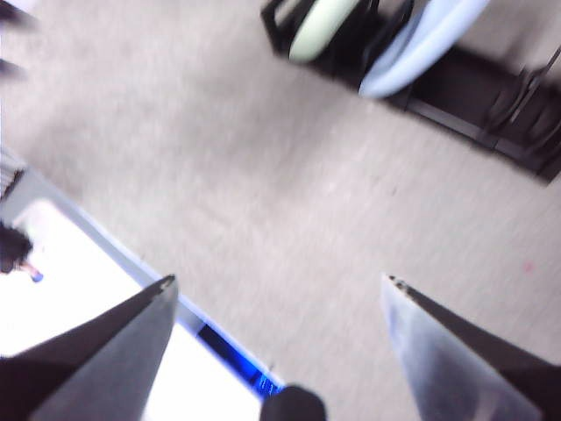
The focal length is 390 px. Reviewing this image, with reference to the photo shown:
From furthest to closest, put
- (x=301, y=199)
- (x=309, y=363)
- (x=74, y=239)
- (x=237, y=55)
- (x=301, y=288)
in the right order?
(x=237, y=55) > (x=74, y=239) > (x=301, y=199) > (x=301, y=288) > (x=309, y=363)

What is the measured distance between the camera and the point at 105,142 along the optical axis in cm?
59.2

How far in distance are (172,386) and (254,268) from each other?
160 millimetres

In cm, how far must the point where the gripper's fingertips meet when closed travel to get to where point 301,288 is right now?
33.1

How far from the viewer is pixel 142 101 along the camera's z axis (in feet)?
1.990

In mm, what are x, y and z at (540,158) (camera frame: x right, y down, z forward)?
(271, -55, 425)

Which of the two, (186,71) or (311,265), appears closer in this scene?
(311,265)

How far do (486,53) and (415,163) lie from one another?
18.1 cm

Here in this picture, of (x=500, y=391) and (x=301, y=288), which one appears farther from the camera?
(x=301, y=288)

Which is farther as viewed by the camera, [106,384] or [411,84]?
[411,84]

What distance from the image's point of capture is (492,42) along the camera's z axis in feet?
1.692

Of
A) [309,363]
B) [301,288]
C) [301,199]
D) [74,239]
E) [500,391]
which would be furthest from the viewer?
[74,239]

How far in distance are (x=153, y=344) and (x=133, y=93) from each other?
23.11 inches

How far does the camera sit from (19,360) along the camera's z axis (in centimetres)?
6.5

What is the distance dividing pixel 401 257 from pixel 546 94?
0.839 feet

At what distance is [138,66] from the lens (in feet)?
2.082

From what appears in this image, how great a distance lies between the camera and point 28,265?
541 millimetres

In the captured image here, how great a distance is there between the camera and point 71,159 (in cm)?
59.5

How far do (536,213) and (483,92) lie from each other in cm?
16.1

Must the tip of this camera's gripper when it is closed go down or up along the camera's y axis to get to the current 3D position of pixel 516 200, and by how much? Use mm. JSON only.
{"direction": "up", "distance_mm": 36}

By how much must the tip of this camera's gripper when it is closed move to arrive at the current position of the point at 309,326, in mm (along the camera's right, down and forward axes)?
(25, 105, 308)

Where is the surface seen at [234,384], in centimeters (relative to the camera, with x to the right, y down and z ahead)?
(-5.8, 19.3, 43.7)

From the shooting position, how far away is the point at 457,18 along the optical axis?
334 mm

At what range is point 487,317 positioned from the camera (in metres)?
0.406

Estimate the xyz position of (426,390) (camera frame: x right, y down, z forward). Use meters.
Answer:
(0.037, 0.048, 0.105)

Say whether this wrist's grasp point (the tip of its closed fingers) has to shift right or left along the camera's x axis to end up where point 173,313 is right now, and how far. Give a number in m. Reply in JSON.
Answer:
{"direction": "left", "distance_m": 0.035}

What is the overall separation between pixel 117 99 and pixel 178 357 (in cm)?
40.1
